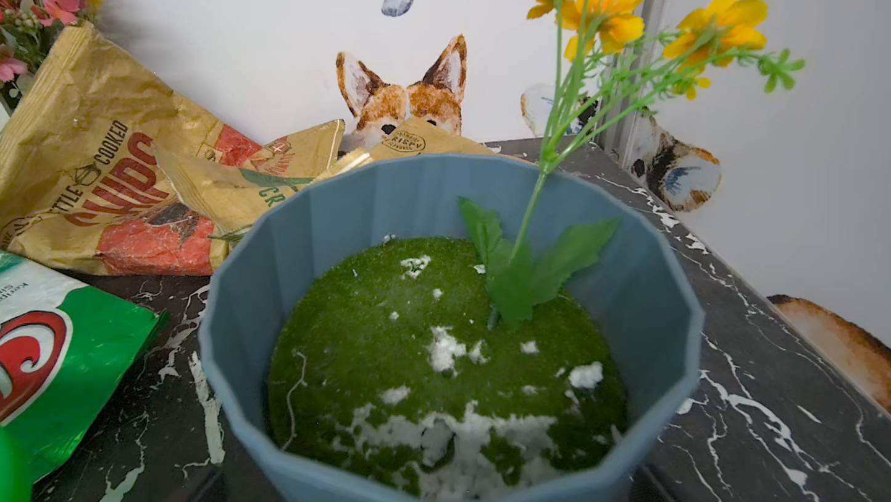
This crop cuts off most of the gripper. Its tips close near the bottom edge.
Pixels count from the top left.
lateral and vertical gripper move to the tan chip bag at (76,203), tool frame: left 12.5 inches / down 1.7 inches
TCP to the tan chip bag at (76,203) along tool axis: 11.0 inches
